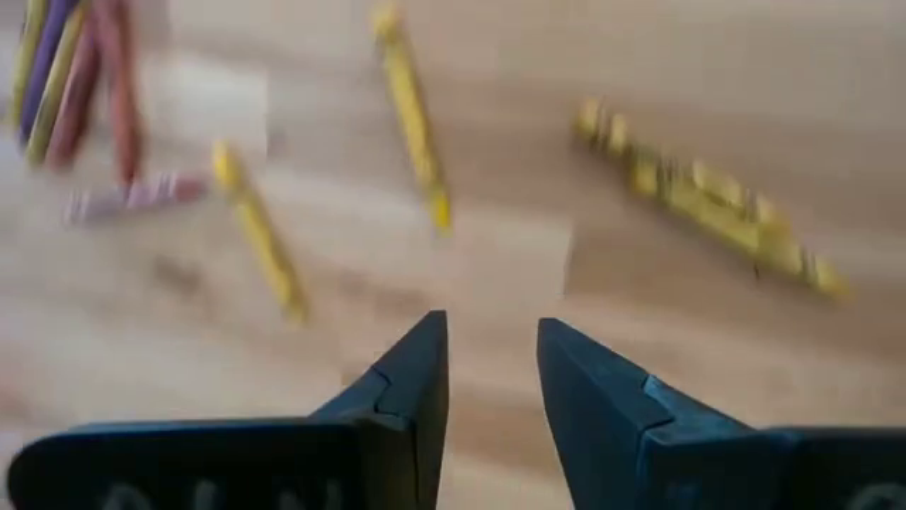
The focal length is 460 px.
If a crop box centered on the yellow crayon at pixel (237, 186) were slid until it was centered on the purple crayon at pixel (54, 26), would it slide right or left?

Left.

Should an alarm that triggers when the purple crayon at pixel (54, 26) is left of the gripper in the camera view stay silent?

No.

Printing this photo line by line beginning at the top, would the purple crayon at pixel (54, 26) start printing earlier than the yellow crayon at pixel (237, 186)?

Yes.

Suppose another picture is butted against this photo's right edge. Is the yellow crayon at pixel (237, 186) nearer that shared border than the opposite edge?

No.

